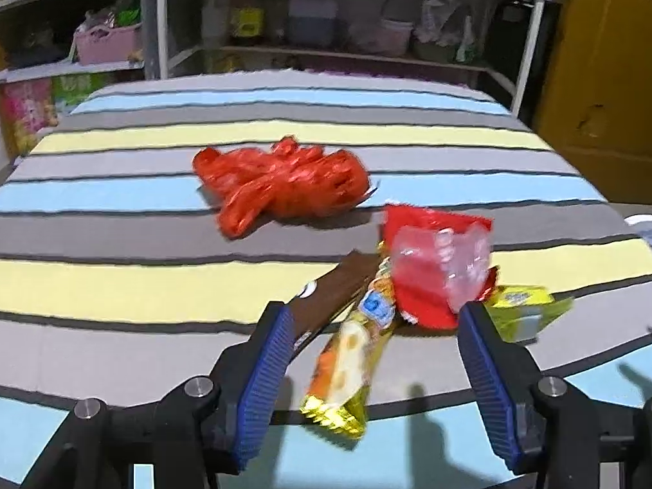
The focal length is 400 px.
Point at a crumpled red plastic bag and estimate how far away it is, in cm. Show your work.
Location: (283, 185)
Edge pixels: (274, 144), (292, 219)
Span in pixels = √((292 − 274)² + (219 − 144)²) = 77 px
Actual span ≈ 5.0 cm
Distance from the camera = focal length × actual span / span in pixels = 400 × 5.0 / 77 = 26.0 cm
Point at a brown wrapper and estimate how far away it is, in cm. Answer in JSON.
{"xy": [331, 294], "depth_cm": 20.3}
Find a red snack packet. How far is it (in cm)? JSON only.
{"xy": [434, 265], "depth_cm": 19.4}
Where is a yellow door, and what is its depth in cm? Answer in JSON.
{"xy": [640, 15], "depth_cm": 96.2}
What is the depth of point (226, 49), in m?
1.150
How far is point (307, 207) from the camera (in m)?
0.245
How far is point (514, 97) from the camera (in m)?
1.059
